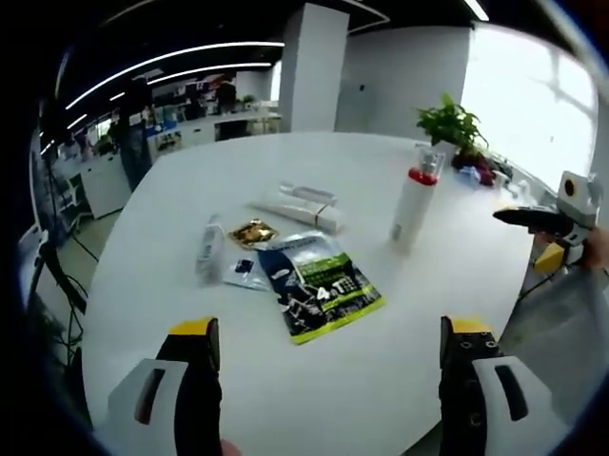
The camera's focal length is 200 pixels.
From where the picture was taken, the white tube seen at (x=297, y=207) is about 0.34 m away.
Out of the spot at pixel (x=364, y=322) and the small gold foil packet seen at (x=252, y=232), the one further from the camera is the small gold foil packet seen at (x=252, y=232).
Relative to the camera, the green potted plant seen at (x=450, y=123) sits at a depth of 0.75 m.
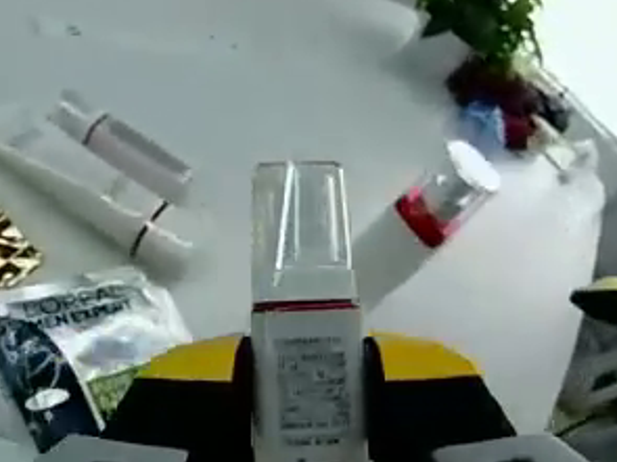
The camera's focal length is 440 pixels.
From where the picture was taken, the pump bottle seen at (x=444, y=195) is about 0.23 m away.
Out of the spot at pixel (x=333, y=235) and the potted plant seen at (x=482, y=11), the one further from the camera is the potted plant seen at (x=482, y=11).
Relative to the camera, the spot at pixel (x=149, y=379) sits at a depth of 0.09 m.
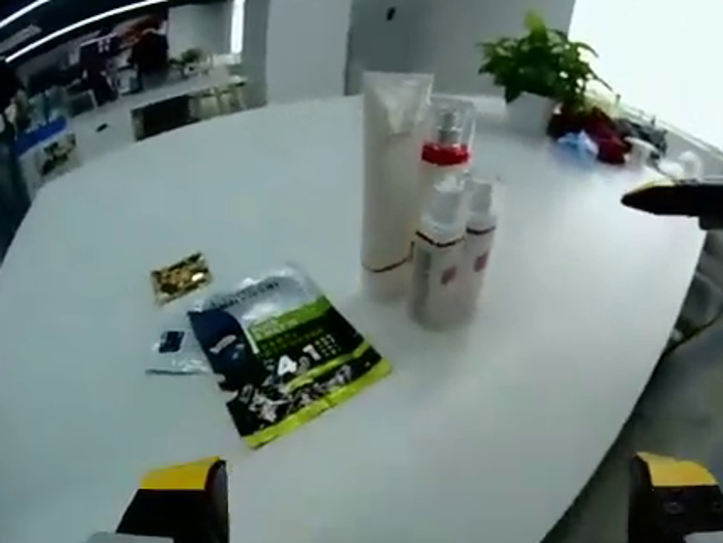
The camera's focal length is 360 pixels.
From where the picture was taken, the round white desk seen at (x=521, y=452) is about 0.20 m away.
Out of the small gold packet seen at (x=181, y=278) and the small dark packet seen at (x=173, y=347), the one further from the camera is the small gold packet.
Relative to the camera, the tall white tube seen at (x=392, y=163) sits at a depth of 0.24 m.
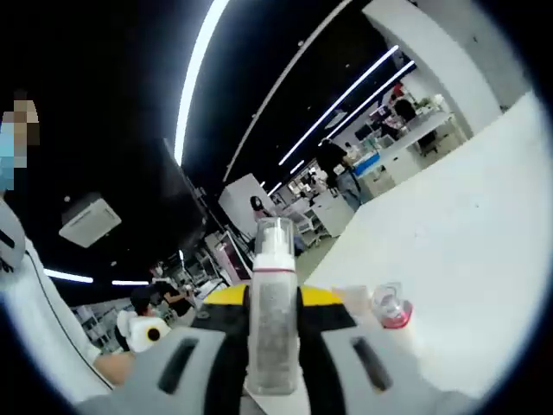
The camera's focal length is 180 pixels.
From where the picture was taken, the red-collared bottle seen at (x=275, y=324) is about 0.09 m away.
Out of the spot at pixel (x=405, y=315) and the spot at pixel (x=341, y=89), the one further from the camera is the spot at pixel (x=341, y=89).
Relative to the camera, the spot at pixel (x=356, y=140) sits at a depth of 4.75 m.
